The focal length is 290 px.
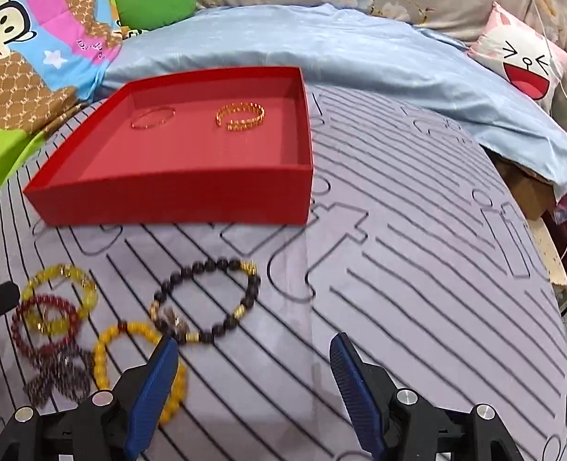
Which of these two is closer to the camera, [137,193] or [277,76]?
[137,193]

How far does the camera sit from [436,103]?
0.460m

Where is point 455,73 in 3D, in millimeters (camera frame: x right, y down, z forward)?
(400, -371, 509)

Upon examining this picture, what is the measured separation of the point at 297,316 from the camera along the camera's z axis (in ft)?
0.539

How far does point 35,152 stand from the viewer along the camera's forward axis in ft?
1.079

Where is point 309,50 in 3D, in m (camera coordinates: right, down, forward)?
(0.057, -0.337, 0.465)

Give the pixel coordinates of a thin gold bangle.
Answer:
(153,118)

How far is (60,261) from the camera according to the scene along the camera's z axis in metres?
0.185

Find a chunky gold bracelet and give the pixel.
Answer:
[240, 115]

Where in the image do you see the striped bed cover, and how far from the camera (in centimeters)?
(416, 281), 18.1 centimeters

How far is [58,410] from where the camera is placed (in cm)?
11.1

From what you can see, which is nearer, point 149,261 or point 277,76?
point 149,261

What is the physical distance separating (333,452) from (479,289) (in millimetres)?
153

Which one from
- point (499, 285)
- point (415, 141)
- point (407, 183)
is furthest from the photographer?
point (415, 141)

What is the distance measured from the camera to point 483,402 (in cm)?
12.3

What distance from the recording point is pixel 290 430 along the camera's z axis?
121 mm

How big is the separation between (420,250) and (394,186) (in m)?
0.072

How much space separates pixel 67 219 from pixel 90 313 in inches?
3.85

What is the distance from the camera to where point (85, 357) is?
13.5 centimetres

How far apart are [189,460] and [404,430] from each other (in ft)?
0.371
